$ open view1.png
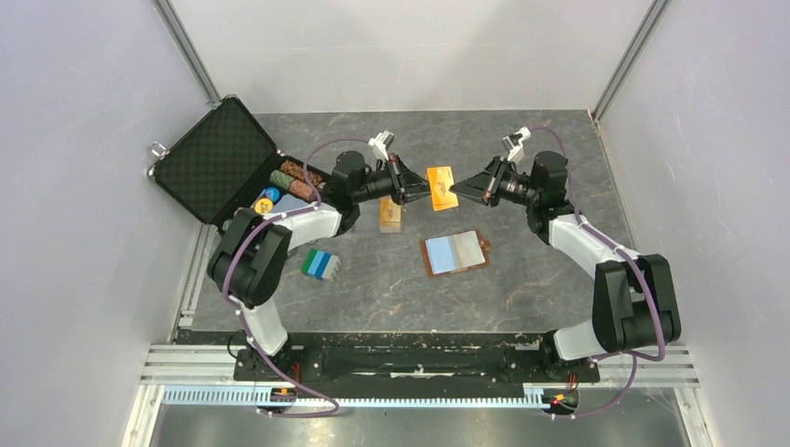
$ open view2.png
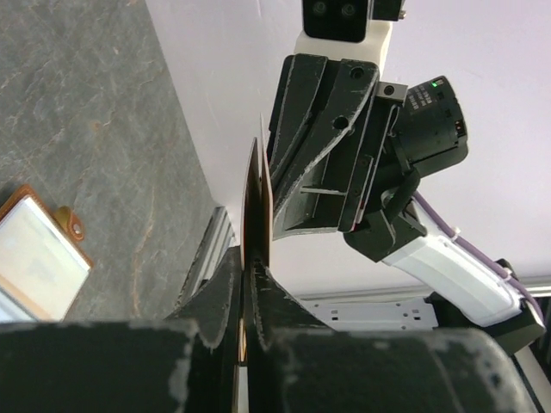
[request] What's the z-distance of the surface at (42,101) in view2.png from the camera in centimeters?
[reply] About 32.0 centimeters.
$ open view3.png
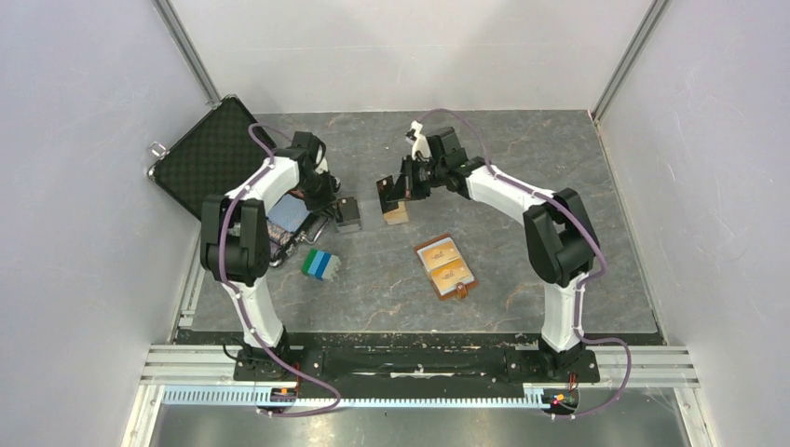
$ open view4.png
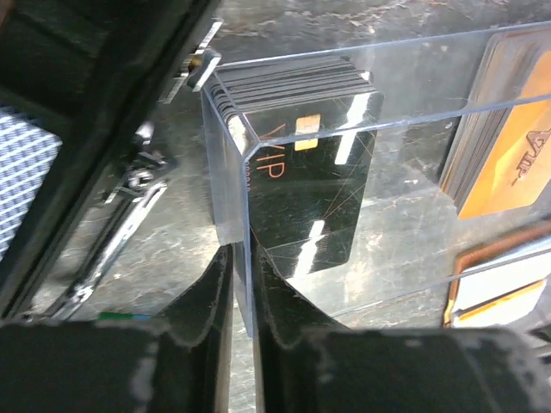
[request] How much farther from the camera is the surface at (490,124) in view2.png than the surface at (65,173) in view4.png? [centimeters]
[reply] 53.2 centimeters.
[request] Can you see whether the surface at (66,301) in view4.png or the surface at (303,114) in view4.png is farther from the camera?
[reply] The surface at (66,301) in view4.png.
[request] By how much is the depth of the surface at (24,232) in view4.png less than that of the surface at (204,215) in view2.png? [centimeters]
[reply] 56.3 centimeters.
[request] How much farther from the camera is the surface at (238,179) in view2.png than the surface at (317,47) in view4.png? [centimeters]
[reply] 58.2 centimeters.
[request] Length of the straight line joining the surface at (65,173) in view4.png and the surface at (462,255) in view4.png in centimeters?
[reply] About 29.0 centimeters.
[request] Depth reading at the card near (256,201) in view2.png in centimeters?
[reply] About 13.9 centimeters.
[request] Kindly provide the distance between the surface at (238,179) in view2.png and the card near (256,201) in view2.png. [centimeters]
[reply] About 60.1 centimeters.
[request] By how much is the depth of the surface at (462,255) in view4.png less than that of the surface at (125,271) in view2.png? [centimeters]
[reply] 10.8 centimeters.
